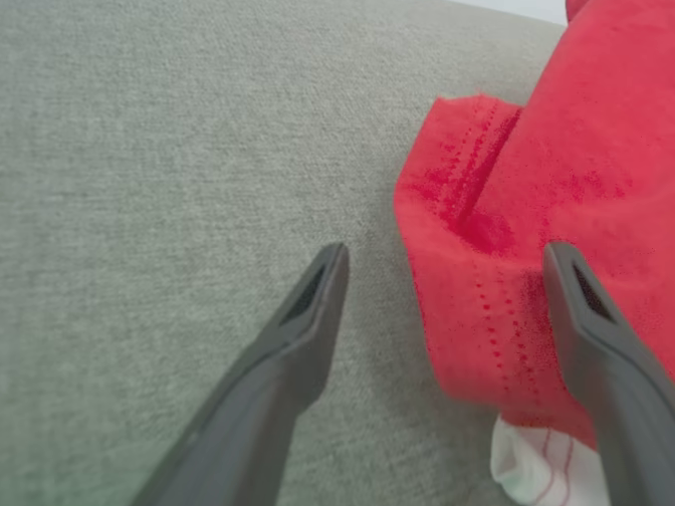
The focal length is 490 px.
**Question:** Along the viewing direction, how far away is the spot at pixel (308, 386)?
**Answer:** about 8.7 centimeters

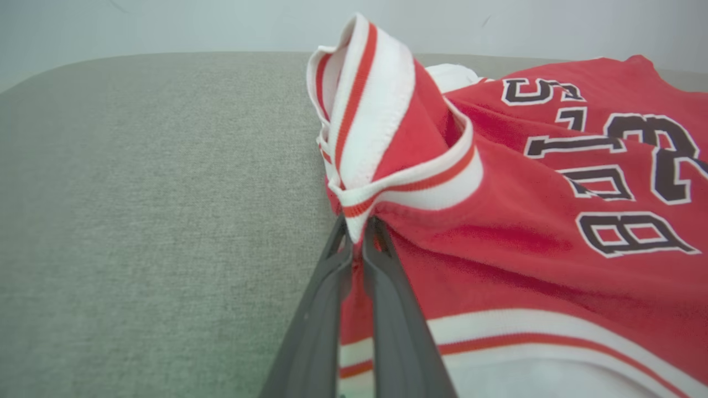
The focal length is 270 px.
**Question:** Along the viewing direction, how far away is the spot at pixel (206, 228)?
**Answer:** about 12.5 centimeters

